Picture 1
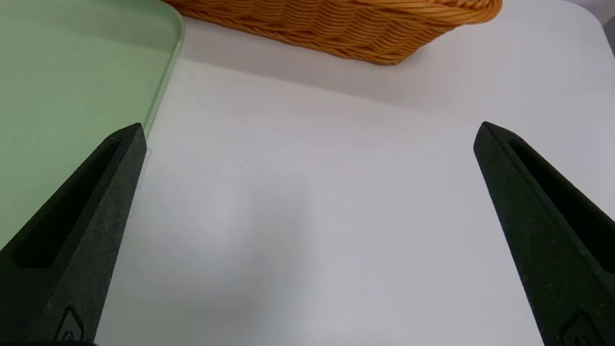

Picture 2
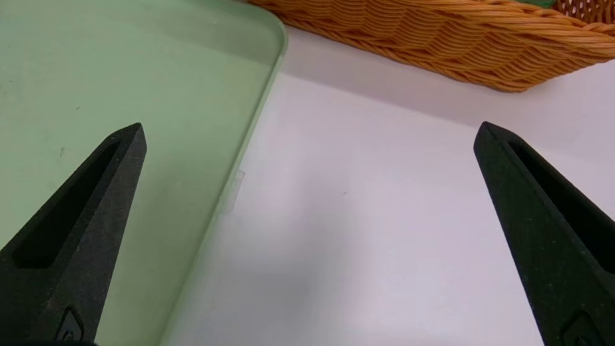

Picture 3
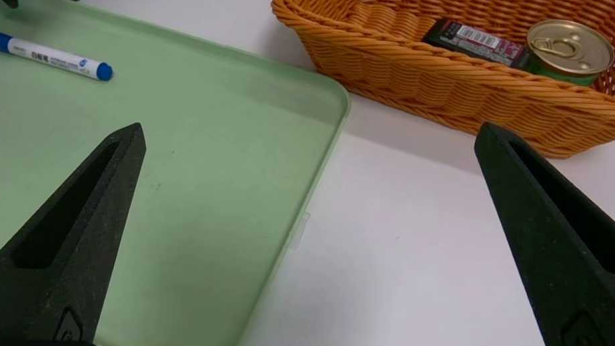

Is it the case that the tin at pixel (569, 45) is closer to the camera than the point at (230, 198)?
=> no
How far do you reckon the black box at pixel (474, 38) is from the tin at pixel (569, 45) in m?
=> 0.082
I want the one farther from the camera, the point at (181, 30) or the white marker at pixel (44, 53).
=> point at (181, 30)
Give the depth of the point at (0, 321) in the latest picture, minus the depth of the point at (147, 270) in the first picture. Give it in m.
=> -0.180
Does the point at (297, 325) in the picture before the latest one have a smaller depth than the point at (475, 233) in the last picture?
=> yes
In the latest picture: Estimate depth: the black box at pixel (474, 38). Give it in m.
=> 0.356
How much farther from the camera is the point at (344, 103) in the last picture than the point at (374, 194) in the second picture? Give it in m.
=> 0.097
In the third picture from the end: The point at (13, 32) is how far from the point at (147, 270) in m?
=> 0.206
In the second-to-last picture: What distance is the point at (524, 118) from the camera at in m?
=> 0.318
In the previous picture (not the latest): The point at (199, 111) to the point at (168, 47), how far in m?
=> 0.061
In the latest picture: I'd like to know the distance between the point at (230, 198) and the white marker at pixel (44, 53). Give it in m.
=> 0.229
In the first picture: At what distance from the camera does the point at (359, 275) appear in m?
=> 0.269
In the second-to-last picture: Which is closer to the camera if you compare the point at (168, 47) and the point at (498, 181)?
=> point at (498, 181)
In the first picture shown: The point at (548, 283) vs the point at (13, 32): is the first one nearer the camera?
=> yes
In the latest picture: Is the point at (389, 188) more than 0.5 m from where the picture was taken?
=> no
